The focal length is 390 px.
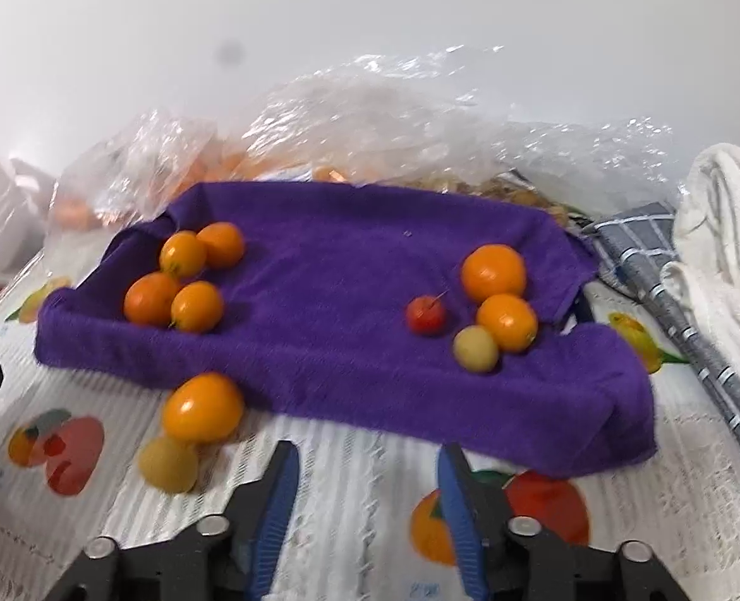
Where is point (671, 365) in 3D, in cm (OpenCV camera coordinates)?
(21.4, 3.8, 21.3)

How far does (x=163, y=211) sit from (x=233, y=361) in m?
0.212

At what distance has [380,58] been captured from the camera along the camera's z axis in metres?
0.327

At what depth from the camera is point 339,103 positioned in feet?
1.181

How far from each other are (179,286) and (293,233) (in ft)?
0.381

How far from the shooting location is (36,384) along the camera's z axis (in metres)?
0.191

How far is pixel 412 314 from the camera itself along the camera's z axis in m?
0.219

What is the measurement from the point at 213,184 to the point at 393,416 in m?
0.291

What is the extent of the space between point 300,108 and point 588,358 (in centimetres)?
34.8

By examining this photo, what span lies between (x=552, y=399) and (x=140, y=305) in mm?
233

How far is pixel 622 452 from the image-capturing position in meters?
0.153

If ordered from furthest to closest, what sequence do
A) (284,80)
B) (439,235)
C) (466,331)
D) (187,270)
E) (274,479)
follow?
(284,80)
(439,235)
(187,270)
(466,331)
(274,479)

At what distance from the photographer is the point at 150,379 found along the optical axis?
190mm

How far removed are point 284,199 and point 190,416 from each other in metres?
0.229

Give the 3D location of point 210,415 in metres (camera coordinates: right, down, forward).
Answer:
(-0.071, 0.049, 0.156)

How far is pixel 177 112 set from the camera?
40.9 centimetres

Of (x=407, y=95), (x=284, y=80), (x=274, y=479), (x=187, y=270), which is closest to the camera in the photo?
(x=274, y=479)

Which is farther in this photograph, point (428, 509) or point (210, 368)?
point (210, 368)

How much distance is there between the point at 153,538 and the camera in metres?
0.127

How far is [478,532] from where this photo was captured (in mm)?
70

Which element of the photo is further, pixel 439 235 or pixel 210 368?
pixel 439 235

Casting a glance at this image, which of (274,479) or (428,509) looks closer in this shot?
(274,479)

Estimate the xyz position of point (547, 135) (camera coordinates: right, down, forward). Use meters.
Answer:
(0.149, -0.145, 0.287)
